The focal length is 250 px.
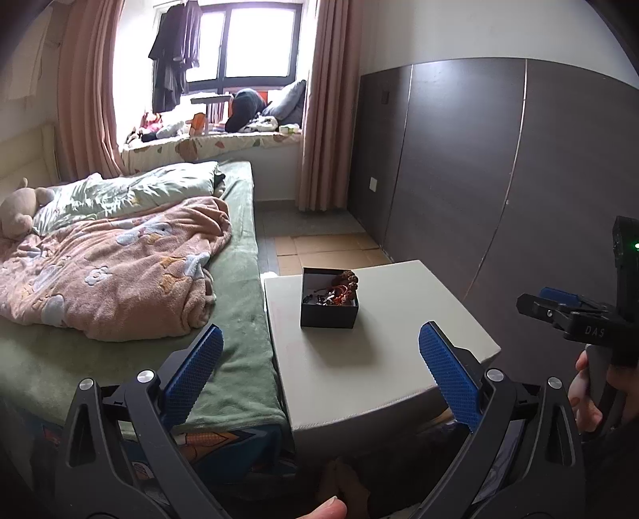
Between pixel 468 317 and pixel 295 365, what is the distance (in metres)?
0.405

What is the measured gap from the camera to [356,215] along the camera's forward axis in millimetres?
2014

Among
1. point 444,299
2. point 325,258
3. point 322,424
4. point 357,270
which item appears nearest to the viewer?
point 322,424

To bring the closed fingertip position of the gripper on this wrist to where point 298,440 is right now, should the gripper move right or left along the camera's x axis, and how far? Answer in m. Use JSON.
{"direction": "left", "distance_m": 0.034}

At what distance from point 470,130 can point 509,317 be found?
756mm

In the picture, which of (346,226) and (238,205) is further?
(346,226)

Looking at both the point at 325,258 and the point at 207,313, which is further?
the point at 325,258

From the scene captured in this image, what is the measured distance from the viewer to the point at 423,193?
1.164m

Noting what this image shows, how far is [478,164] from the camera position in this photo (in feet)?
2.559

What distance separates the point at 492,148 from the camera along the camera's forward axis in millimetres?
693

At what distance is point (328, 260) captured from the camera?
1.495 metres

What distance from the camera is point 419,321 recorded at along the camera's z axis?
1.603ft

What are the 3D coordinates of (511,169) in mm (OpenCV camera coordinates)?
(676, -302, 627)

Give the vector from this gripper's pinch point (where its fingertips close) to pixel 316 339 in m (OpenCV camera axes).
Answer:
(-0.005, 0.121, 0.308)

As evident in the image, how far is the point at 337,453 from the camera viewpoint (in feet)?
1.595

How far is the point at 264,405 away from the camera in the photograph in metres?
0.315

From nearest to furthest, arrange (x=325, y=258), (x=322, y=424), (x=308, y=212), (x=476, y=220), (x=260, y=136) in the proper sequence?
(x=322, y=424)
(x=476, y=220)
(x=325, y=258)
(x=260, y=136)
(x=308, y=212)

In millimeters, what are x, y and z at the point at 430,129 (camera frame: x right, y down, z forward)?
(553, -628, 1019)

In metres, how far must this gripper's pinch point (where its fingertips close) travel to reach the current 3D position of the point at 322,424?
0.266

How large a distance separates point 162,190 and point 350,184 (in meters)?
1.589

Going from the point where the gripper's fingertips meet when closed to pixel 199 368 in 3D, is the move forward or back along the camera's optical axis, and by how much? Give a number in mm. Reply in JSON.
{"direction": "back", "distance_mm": 43}

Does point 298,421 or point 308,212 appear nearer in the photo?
point 298,421

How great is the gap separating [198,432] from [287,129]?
6.478 ft

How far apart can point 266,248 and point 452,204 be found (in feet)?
3.665

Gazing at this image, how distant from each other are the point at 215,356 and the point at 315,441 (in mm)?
360

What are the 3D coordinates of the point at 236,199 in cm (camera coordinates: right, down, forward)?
(-37.0, -25.2, 102.5)

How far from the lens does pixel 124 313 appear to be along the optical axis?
34.2 cm
